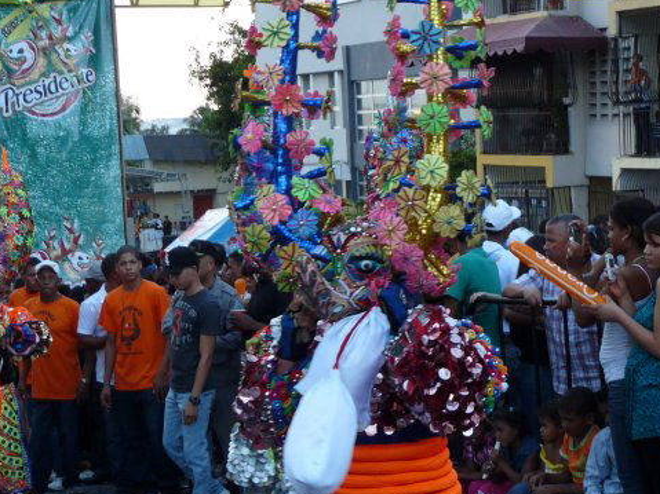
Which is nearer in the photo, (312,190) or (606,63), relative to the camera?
(312,190)

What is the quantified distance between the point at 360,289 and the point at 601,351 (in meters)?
2.77

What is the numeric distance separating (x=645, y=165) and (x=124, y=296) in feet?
52.5

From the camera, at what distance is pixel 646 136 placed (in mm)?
24979

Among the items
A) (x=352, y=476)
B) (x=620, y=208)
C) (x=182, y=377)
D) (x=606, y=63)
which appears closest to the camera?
(x=352, y=476)

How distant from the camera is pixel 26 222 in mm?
10295

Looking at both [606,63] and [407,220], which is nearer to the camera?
[407,220]

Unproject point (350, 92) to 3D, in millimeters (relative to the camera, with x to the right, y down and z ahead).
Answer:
(456, -3339, 31630)

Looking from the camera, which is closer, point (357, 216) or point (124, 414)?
point (357, 216)

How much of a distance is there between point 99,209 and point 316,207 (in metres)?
12.2

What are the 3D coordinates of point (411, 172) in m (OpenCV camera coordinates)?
(0.25, -0.23, 4.53)

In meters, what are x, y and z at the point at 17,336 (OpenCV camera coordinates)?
(-1.90, 0.55, 8.82)

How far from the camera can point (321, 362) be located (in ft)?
14.3

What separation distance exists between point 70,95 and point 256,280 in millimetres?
7014

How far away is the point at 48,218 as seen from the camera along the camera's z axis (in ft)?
53.8

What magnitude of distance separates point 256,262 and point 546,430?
290 cm

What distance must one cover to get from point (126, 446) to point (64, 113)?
690cm

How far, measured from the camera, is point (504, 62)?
2881 centimetres

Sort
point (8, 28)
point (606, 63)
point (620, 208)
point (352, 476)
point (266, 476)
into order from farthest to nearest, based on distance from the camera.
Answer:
point (606, 63), point (8, 28), point (620, 208), point (266, 476), point (352, 476)

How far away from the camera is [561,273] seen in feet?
20.6

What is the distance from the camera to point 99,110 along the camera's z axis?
16552mm

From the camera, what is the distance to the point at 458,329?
14.5 feet

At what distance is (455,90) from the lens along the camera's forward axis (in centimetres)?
473
